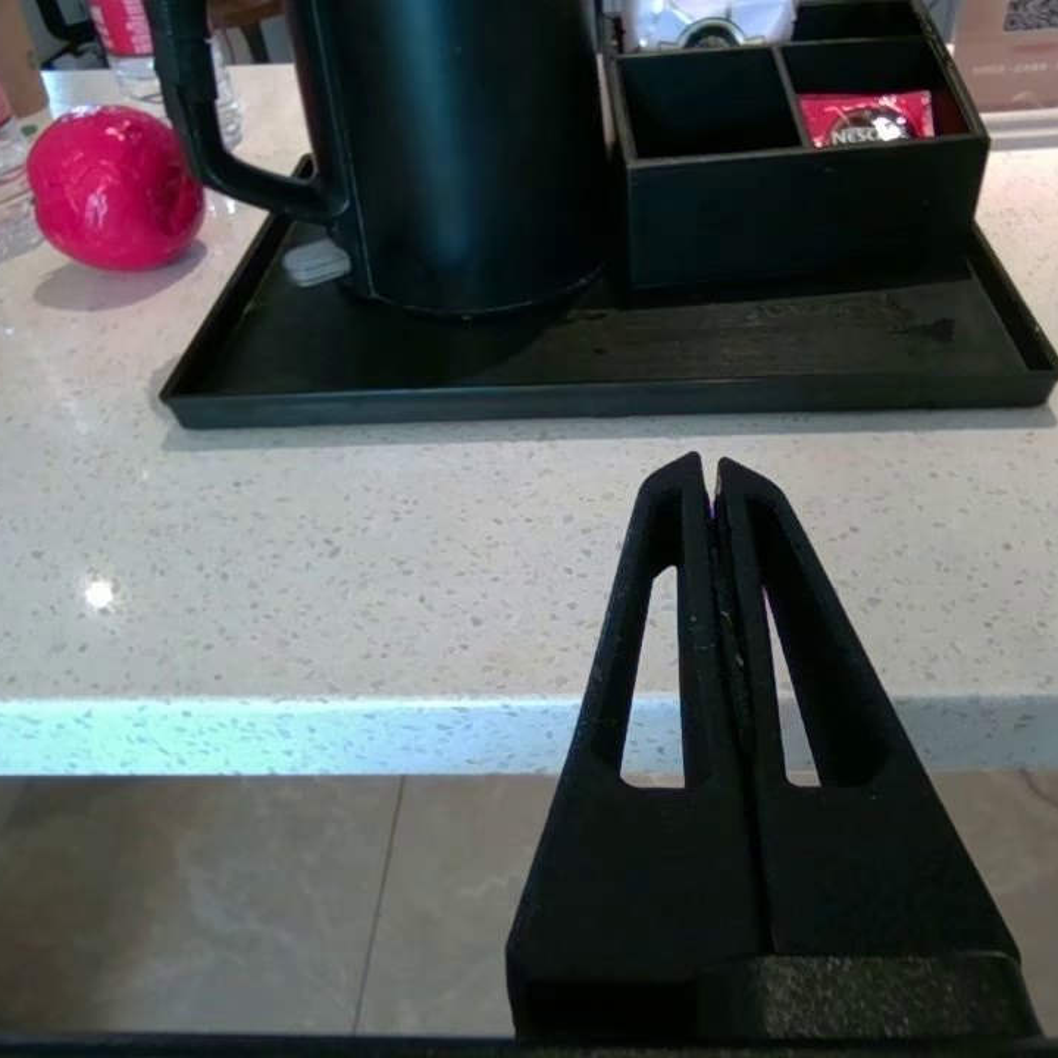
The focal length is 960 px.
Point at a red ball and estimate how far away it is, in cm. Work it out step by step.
Location: (119, 203)
Edge pixels: (99, 108), (133, 269)
Apparent span = sqrt((133 - 99)^2 + (269 - 108)^2) = 165 px
True span ≈ 7.5 cm
Depth = focal length * true span / apparent span = 960 * 7.5 / 165 = 43.6 cm
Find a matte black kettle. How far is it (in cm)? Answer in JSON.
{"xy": [453, 193], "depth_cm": 39.9}
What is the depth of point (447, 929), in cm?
109.4
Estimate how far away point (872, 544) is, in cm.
33.2
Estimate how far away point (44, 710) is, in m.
0.30
